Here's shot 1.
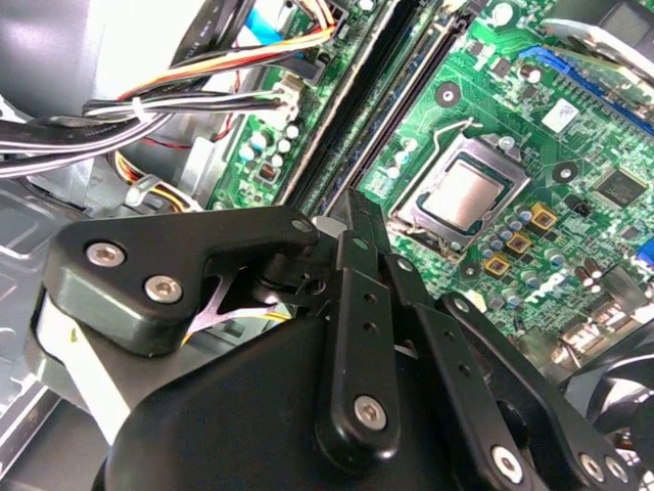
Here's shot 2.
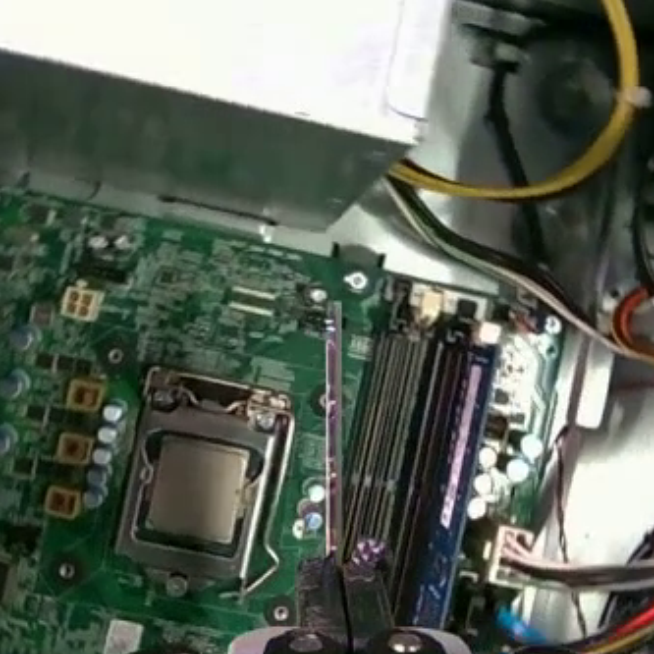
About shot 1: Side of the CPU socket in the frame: right.
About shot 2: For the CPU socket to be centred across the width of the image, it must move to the right.
